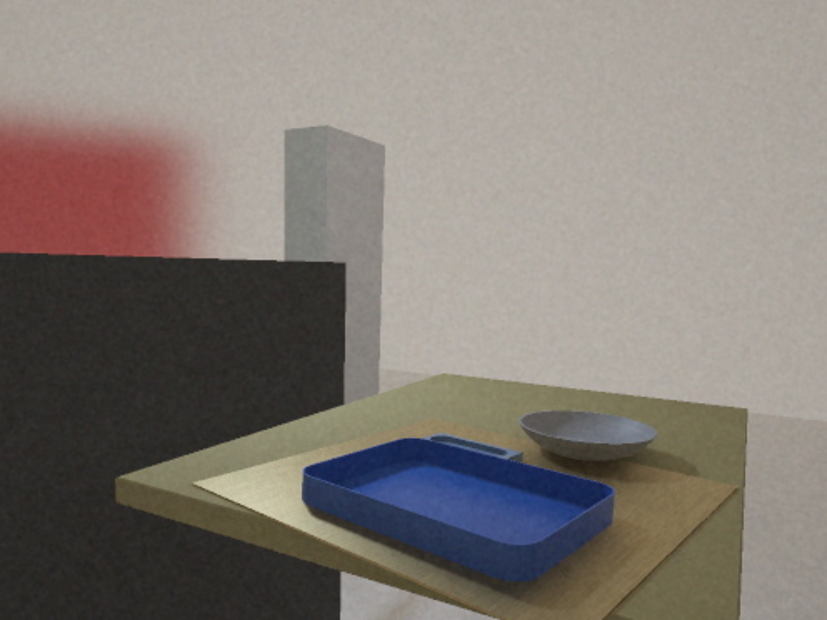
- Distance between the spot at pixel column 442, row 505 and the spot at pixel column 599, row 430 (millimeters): 322
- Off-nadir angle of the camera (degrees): 86
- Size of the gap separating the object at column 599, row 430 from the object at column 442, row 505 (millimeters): 92
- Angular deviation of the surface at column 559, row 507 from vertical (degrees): 88
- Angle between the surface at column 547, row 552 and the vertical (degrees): 0
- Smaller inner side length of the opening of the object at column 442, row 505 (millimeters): 170
